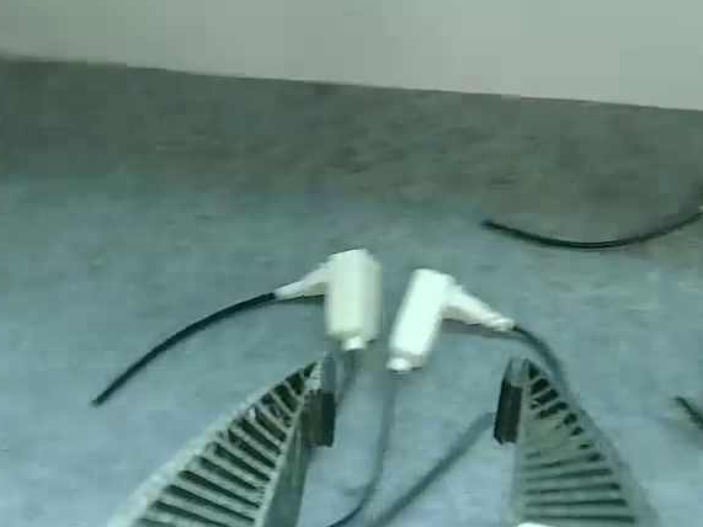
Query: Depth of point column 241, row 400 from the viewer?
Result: ~333 millimeters.
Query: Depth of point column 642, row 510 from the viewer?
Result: ~82 millimeters.
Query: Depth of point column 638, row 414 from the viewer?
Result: ~280 millimeters.
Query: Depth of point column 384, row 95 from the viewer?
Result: ~403 millimeters.
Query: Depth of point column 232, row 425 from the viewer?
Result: ~102 millimeters.
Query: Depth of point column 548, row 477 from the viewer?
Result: ~90 millimeters.
